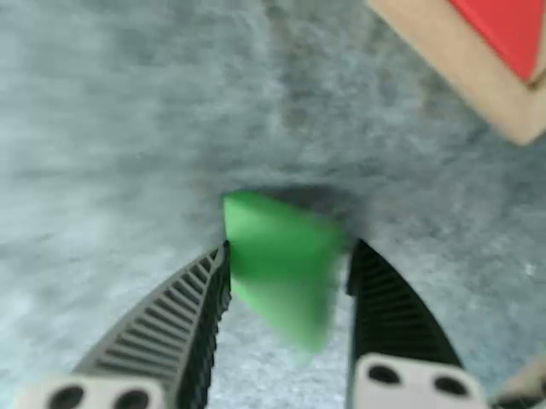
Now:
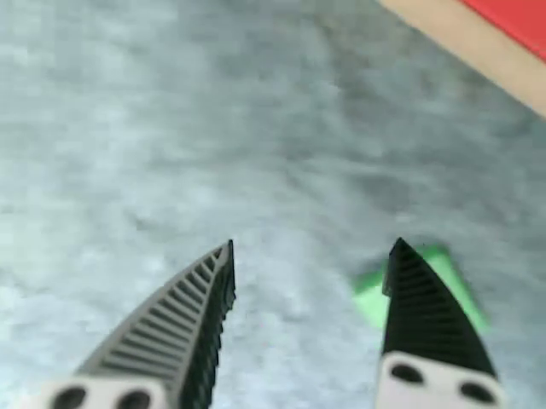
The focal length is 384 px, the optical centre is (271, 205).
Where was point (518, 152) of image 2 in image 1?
[464, 167]
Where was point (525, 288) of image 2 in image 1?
[447, 295]
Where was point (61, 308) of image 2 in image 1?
out of view
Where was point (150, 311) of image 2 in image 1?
on the gripper
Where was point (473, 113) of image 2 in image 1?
[427, 123]
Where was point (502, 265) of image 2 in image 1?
[430, 275]
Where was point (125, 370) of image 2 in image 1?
on the gripper
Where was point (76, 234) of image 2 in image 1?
out of view
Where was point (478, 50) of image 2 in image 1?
[451, 56]
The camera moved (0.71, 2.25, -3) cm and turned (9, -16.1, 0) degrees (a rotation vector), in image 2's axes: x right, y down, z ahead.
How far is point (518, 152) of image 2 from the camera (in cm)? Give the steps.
Match in image 1: (464, 167)
Lens distortion: small
Corrected for the turn = (464, 167) rotated by (-9, 16.1, 0) degrees = (625, 226)
Shift in x = 625 − 518 = 107 px
Pixels from centre = 625 − 271 = 354 px
Depth = (focal length × move right − pixels from centre × move ahead) / shift = (384 × 0.71 − 354 × (-3)) / 107 = (272.64 − (-1062)) / 107 = 1334.64 / 107 = 12.5 cm
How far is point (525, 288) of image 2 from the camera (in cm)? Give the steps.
Match in image 1: (447, 295)
Lens distortion: small
Corrected for the turn = (447, 295) rotated by (-9, 16.1, 0) degrees = (619, 389)
Shift in y = 389 − 288 = 101 px
Pixels from centre = 389 − 205 = 184 px
Depth = (focal length × move down − pixels from centre × move ahead) / shift = (384 × 2.25 − 184 × (-3)) / 101 = (864 − (-552)) / 101 = 1416 / 101 = 14.0 cm
